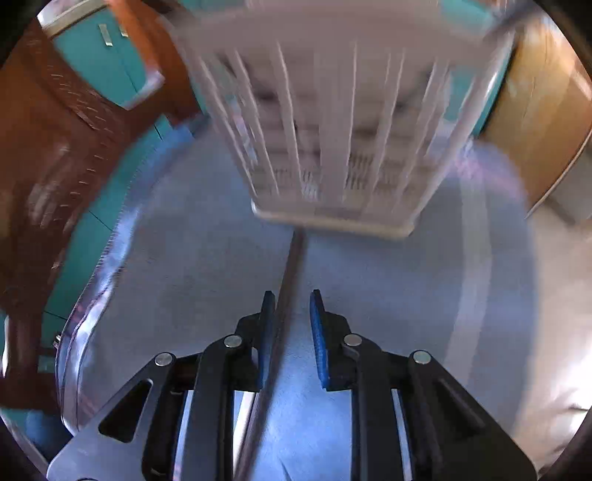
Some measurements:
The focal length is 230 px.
How much distance separates the camera from the dark chopstick located at (286, 296)?
[1] 24.3 cm [2] 9.8 cm [3] 6.2 cm [4] 15.4 cm
4

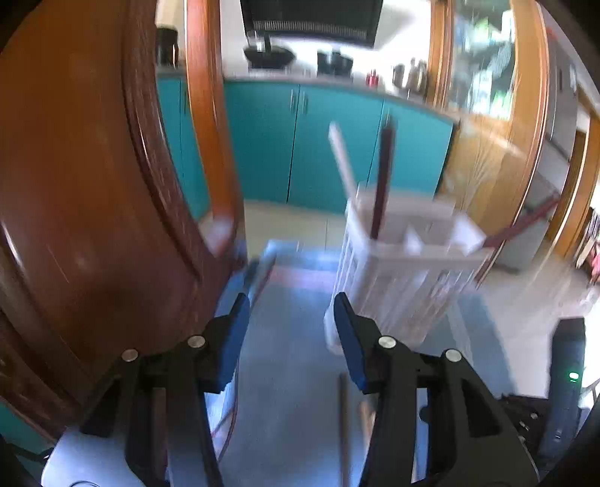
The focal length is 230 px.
How much distance separates the camera from the thin brown stick located at (343, 412)?
[1] 17.5 cm [2] 30.7 cm
1

